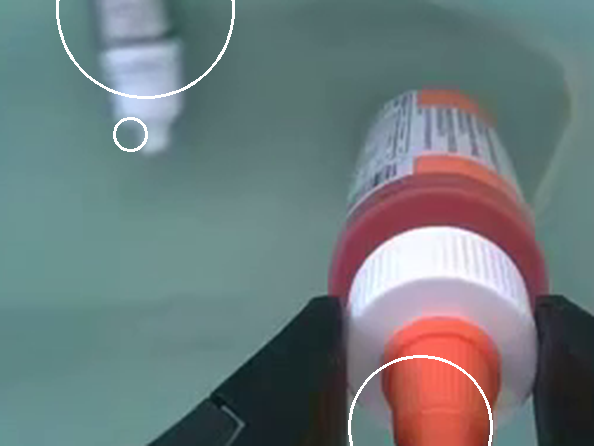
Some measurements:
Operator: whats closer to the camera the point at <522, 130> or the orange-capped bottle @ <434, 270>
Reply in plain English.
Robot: Of the two, the point at <522, 130> and the orange-capped bottle @ <434, 270>, the one nearest the camera is the orange-capped bottle @ <434, 270>.
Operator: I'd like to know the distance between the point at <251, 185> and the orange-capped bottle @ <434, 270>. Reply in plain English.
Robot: The direct distance between the point at <251, 185> and the orange-capped bottle @ <434, 270> works out to 11 centimeters.
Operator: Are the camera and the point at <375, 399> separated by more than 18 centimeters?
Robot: No.
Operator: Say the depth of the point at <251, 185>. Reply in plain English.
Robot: The distance from the camera to the point at <251, 185> is 21 centimeters.
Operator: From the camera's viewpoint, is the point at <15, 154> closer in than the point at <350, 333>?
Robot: No.
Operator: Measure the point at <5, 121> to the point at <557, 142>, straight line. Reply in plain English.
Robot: The real-world distance between the point at <5, 121> and the point at <557, 142> is approximately 14 centimeters.
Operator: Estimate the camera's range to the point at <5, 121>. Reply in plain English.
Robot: The camera is separated from the point at <5, 121> by 21 centimeters.
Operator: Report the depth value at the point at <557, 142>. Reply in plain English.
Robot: Relative to the camera, the point at <557, 142> sits at a depth of 20 centimeters.
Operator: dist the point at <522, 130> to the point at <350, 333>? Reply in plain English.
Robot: A straight line from the point at <522, 130> to the point at <350, 333> would be 11 centimeters long.
